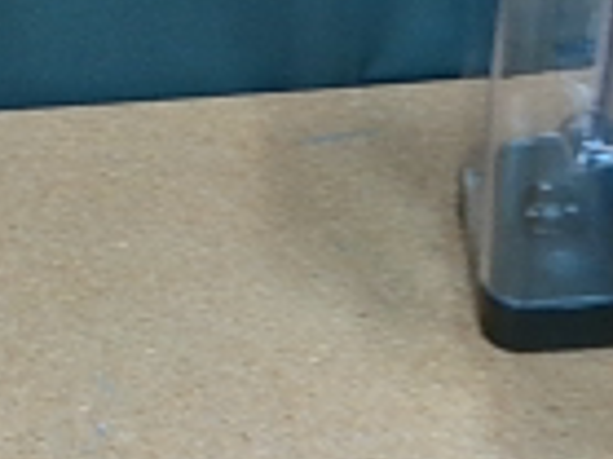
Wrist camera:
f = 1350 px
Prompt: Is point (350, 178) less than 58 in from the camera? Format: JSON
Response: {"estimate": true}

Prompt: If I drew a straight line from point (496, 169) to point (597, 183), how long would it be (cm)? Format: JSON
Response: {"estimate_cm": 4.4}

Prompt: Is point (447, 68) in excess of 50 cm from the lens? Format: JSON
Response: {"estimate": true}

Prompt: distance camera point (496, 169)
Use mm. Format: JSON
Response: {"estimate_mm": 551}

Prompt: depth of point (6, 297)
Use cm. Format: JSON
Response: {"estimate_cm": 65.2}

